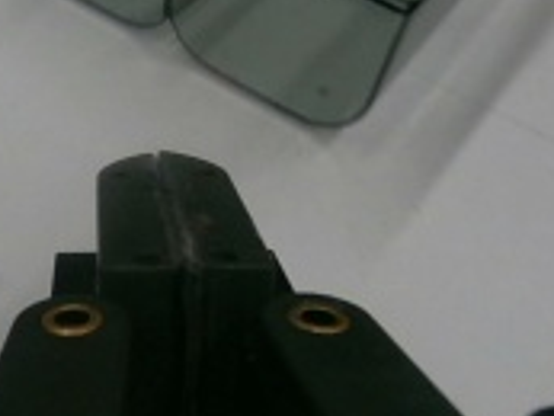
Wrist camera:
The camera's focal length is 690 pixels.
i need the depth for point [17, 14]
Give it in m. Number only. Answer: 0.203
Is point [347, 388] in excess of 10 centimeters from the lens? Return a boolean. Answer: false
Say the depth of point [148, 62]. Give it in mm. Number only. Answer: 200
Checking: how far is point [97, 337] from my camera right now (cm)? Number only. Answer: 7.0
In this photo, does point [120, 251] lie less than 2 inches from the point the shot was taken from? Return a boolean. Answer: false
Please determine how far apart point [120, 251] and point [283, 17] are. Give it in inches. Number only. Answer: 4.4
